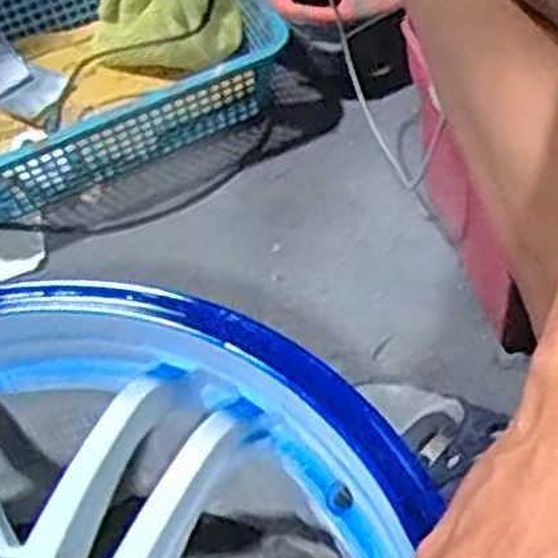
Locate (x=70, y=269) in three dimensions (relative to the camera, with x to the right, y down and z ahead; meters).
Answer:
(-0.163, -0.008, 0.732)

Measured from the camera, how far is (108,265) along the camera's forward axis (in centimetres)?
73.1

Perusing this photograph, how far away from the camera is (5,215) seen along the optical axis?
0.758 metres

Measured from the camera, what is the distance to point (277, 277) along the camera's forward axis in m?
0.708

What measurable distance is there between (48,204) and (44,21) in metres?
0.187

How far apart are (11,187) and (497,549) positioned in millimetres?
543

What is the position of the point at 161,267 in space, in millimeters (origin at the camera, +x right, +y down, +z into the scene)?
(-92, -10, 726)

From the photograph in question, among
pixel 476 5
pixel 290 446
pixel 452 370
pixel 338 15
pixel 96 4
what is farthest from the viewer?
pixel 96 4

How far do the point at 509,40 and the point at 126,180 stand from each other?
420 millimetres

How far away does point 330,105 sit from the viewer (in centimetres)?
79.9

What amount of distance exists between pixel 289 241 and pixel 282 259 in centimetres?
1.7

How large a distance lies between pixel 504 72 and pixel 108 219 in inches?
16.08

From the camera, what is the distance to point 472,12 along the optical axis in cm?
41.8

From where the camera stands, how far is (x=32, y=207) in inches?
29.68

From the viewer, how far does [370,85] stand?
0.781 m

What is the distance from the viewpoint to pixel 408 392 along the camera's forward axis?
59.9 cm

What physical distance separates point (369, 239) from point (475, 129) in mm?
267

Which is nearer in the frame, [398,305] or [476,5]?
[476,5]

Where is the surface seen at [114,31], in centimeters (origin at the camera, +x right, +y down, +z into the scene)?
(-14.6, -22.1, 81.8)

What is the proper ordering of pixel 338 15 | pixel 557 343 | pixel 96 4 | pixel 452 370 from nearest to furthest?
1. pixel 557 343
2. pixel 452 370
3. pixel 338 15
4. pixel 96 4

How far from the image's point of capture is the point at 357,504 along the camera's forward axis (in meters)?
0.438

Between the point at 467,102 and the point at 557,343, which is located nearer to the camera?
the point at 557,343

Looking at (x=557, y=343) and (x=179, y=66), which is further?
(x=179, y=66)
